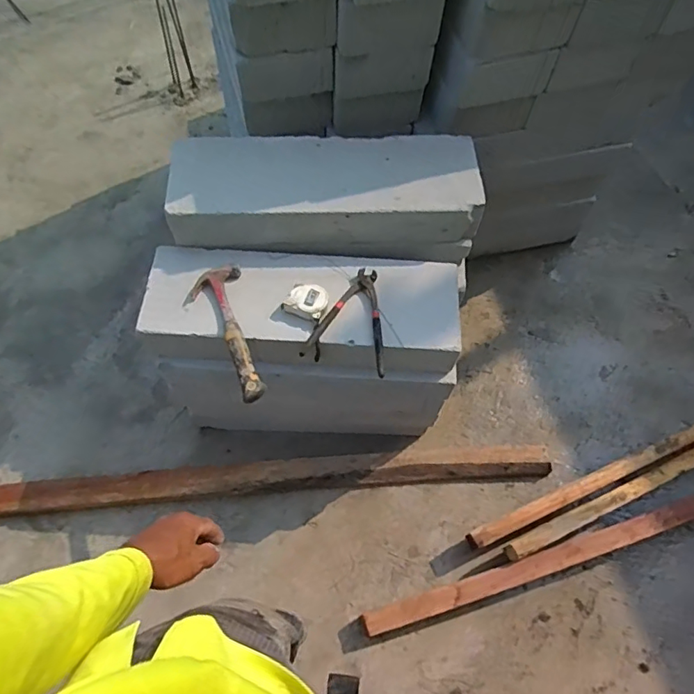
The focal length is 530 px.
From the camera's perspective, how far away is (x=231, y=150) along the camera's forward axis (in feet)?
3.431

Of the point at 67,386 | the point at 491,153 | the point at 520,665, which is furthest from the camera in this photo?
the point at 67,386

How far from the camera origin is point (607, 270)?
5.811 feet

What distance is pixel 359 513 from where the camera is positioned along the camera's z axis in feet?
4.344

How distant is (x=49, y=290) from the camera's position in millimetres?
1654

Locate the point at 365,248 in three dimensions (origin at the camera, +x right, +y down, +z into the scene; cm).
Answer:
(3.7, -20.0, 107.0)

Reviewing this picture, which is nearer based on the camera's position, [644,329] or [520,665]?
[520,665]

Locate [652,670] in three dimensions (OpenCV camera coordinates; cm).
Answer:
(68.4, 72.5, 118.0)

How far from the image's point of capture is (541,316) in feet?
5.475

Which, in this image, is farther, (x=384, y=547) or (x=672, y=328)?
(x=672, y=328)

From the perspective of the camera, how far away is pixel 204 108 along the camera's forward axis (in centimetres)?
209.0

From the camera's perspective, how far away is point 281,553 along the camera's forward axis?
4.183ft

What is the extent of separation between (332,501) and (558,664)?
0.626 meters

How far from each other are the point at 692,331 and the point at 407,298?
113.9 centimetres

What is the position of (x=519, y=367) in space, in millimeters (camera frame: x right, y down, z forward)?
(509, 60, 1554)

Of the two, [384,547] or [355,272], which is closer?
[355,272]

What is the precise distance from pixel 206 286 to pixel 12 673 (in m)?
0.745

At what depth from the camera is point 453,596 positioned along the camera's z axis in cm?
117.9

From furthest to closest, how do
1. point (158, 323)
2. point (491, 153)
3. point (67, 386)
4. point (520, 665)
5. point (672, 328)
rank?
1. point (672, 328)
2. point (67, 386)
3. point (491, 153)
4. point (520, 665)
5. point (158, 323)

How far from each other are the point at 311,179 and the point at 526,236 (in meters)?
0.886

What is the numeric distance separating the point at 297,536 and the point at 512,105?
3.734 ft

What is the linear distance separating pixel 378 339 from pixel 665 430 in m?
0.998

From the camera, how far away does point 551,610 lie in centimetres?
123.9
